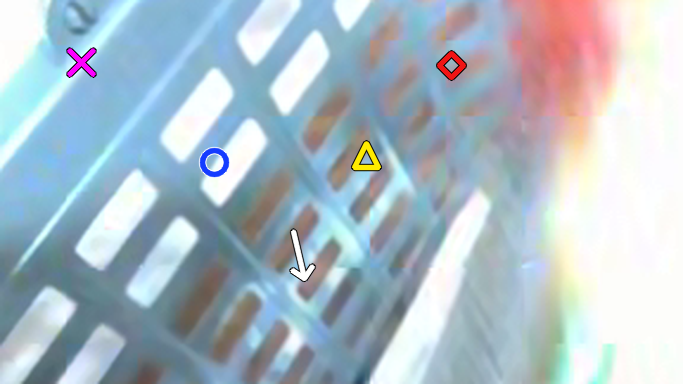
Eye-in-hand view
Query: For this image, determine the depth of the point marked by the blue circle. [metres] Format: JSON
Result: {"estimate_m": 0.222}
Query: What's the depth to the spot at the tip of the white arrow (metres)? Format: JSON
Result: {"estimate_m": 0.271}
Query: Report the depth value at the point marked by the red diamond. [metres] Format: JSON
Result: {"estimate_m": 0.302}
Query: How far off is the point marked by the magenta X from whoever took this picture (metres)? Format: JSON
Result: {"estimate_m": 0.182}
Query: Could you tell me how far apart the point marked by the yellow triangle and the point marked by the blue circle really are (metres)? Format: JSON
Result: {"estimate_m": 0.072}
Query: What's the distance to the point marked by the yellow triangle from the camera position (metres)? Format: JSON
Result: {"estimate_m": 0.278}
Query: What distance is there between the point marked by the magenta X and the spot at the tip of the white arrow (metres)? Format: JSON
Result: {"estimate_m": 0.117}
